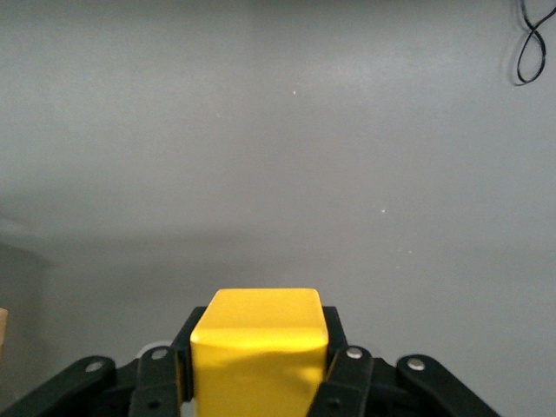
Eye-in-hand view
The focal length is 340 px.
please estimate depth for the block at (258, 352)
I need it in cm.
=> 11.3 centimetres.
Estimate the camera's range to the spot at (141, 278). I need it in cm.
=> 58.7 centimetres.
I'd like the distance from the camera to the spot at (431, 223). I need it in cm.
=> 54.9 centimetres.
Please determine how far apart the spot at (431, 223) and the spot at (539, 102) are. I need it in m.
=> 0.238 metres.
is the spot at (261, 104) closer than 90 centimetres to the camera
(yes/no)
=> Yes.
